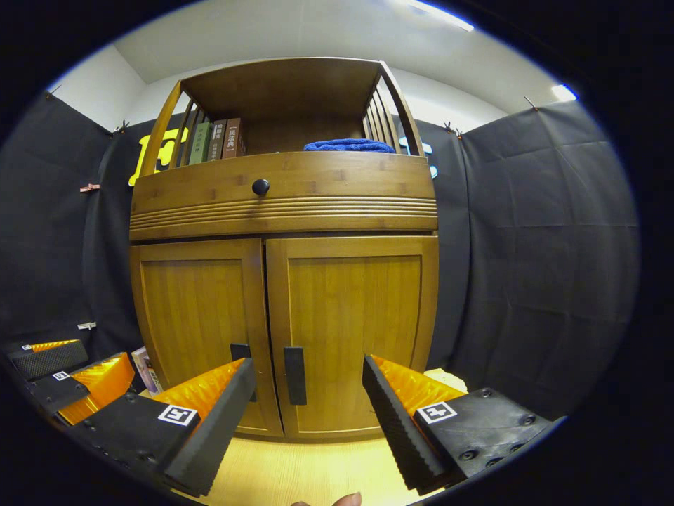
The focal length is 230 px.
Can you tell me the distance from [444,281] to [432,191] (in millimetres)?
943

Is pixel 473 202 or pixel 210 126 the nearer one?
pixel 210 126

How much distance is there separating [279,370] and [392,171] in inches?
15.98

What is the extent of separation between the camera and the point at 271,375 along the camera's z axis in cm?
30.7

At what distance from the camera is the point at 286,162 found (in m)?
0.319

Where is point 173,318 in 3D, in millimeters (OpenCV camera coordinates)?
(-271, 126, 288)

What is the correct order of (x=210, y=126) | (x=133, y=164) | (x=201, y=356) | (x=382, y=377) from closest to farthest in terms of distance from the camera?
(x=382, y=377) < (x=201, y=356) < (x=210, y=126) < (x=133, y=164)

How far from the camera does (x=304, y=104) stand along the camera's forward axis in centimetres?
63.2

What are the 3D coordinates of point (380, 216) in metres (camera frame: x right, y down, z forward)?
(0.067, -0.062, 0.330)

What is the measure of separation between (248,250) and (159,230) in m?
0.171

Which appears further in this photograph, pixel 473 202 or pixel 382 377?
pixel 473 202

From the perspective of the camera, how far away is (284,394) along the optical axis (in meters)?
0.309

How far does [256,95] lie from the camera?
533 millimetres

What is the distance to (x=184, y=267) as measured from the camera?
0.293m

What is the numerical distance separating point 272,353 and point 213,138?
2.339ft

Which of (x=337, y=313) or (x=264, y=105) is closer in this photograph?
(x=337, y=313)

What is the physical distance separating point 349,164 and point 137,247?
0.396m

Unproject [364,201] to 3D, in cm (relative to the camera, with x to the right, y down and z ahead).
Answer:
(4.3, -8.7, 32.9)

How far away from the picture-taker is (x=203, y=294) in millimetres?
297

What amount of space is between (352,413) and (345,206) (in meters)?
0.422

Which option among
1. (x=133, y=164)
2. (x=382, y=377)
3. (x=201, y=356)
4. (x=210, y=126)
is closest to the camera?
(x=382, y=377)

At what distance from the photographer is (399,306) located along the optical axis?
330 mm

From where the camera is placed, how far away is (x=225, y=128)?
561 millimetres
